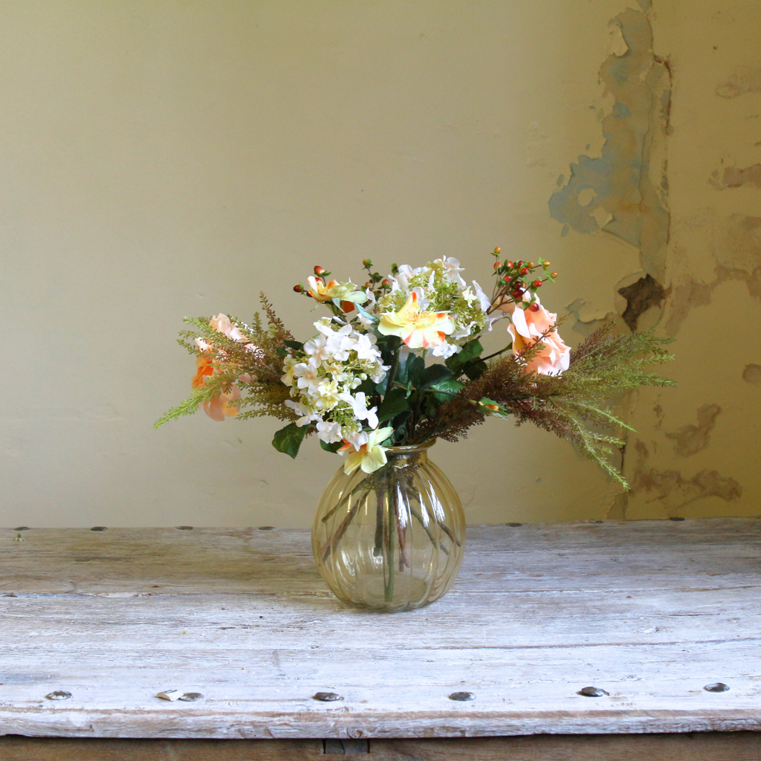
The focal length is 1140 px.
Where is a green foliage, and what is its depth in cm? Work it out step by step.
Location: (559, 394)
Endpoints: (412, 433), (670, 357)
Apparent span = √((670 − 412)² + (433 − 357)²) = 269 px
Physical span ≈ 28.6 cm
Distance = focal length × physical span / apparent span = 1140 × 28.6 / 269 = 121.2 cm
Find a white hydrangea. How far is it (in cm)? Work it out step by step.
Location: (334, 380)
Endpoints: (328, 442), (339, 322)
Apparent span = √((339 − 328)² + (442 − 322)²) = 121 px
Physical span ≈ 12.0 cm
Distance = focal length × physical span / apparent span = 1140 × 12.0 / 121 = 113.1 cm
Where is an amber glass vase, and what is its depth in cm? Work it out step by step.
Location: (389, 533)
Endpoints: (350, 602), (434, 442)
Apparent span = √((434 − 350)² + (602 − 442)²) = 181 px
Physical span ≈ 19.6 cm
Distance = focal length × physical span / apparent span = 1140 × 19.6 / 181 = 123.4 cm
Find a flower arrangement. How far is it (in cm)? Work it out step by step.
Location: (418, 366)
Endpoints: (197, 366), (669, 358)
Apparent span = √((669 − 197)² + (366 − 358)²) = 472 px
Physical span ≈ 49.6 cm
Distance = focal length × physical span / apparent span = 1140 × 49.6 / 472 = 119.8 cm
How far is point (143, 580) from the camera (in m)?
1.34
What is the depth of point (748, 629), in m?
1.20
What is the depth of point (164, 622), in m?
1.23
